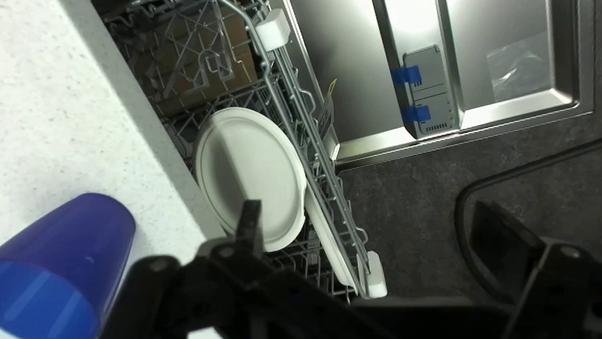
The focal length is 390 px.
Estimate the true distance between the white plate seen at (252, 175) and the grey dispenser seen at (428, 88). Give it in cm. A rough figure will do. 55 cm
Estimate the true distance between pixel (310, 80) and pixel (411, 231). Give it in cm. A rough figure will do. 71 cm
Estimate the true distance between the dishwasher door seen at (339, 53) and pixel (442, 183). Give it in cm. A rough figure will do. 59 cm
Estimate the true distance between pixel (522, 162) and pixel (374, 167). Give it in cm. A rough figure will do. 43 cm
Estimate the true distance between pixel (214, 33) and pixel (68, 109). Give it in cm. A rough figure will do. 18 cm
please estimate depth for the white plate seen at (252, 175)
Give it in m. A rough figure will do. 0.47 m
